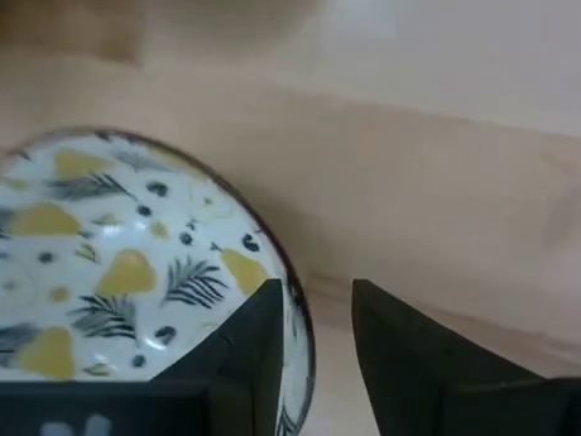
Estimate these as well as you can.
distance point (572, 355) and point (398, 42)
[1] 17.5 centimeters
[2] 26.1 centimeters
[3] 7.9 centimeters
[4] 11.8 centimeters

4

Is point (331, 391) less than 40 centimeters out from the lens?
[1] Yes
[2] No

1

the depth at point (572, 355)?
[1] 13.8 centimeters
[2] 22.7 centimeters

1

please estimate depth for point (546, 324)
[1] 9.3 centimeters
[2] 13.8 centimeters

2

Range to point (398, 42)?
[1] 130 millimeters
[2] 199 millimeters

1

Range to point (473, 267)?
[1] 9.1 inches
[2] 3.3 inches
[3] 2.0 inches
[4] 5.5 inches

4

